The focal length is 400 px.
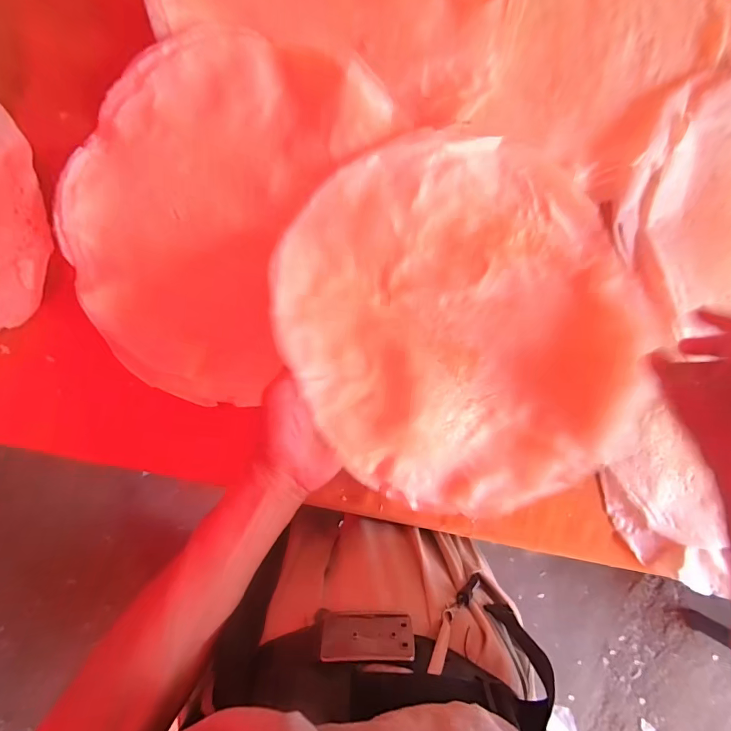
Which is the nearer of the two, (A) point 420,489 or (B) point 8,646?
(A) point 420,489

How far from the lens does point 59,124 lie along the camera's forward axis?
0.443 m

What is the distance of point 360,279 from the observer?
40.7 centimetres

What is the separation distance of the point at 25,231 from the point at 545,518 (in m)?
0.629

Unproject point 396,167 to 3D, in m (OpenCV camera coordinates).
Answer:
(0.034, -0.199, 0.425)

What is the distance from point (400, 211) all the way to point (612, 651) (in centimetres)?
165.7

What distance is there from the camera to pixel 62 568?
1183mm

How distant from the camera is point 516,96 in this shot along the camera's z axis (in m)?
0.447

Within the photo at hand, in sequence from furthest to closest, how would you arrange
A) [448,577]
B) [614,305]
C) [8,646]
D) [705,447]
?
1. [8,646]
2. [614,305]
3. [448,577]
4. [705,447]

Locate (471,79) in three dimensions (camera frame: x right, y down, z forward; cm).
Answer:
(11.4, -29.8, 44.2)

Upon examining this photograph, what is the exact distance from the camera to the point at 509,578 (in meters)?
1.238

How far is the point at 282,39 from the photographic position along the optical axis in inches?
17.29

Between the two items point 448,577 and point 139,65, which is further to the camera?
point 139,65

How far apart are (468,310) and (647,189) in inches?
9.57

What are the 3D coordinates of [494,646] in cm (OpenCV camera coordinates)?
(10.8, 23.4, 30.8)

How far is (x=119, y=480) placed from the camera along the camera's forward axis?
1169mm

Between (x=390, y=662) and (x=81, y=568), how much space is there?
1.317m

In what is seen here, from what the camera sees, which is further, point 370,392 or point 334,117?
point 334,117

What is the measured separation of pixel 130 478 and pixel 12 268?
92.0 centimetres

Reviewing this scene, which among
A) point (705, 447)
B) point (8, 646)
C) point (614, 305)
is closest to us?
point (705, 447)

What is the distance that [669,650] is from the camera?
1310mm

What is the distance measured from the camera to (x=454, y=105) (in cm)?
43.3

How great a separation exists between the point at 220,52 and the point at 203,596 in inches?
19.71
